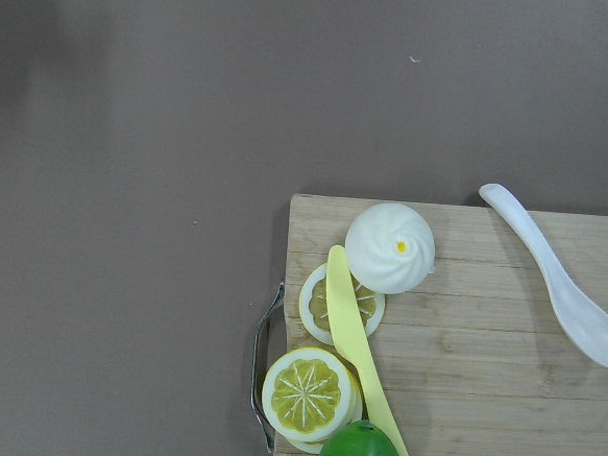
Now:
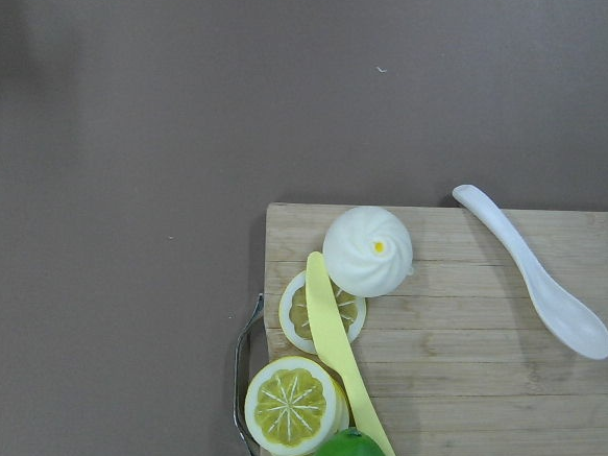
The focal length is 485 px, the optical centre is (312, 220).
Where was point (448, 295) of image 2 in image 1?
[468, 295]
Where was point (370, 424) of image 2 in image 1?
[382, 416]
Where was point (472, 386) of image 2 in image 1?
[486, 385]
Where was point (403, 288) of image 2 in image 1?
[422, 286]
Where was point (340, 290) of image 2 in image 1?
[360, 285]
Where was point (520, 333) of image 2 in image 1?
[538, 336]
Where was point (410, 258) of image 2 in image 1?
[432, 257]
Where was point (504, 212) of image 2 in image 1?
[530, 214]
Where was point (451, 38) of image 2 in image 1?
[489, 28]
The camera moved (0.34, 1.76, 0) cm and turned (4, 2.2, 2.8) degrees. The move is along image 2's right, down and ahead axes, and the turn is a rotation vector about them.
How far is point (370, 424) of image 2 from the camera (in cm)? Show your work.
Same point in image 1: (382, 416)
Lens distortion: small
With the camera's turn undone = (382, 416) rotated by (-4, -2.2, -2.8) degrees = (376, 452)
Parallax in y = 452 - 424 = 28 px
Pixels from centre = 452 - 220 = 232 px
Depth = (focal length * move down - pixels from centre * move ahead) / parallax = (485 * 1.76 - 232 * 0) / 28 = (853.6 - 0) / 28 = 853.6 / 28 = 30.5 cm
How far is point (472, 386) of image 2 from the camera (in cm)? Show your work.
Same point in image 1: (486, 385)
Lens distortion: small
With the camera's turn undone = (486, 385) rotated by (-4, -2.2, -2.8) degrees = (478, 413)
Parallax in y = 413 - 386 = 27 px
Pixels from centre = 413 - 220 = 193 px
Depth = (focal length * move down - pixels from centre * move ahead) / parallax = (485 * 1.76 - 193 * 0) / 27 = (853.6 - 0) / 27 = 853.6 / 27 = 31.6 cm
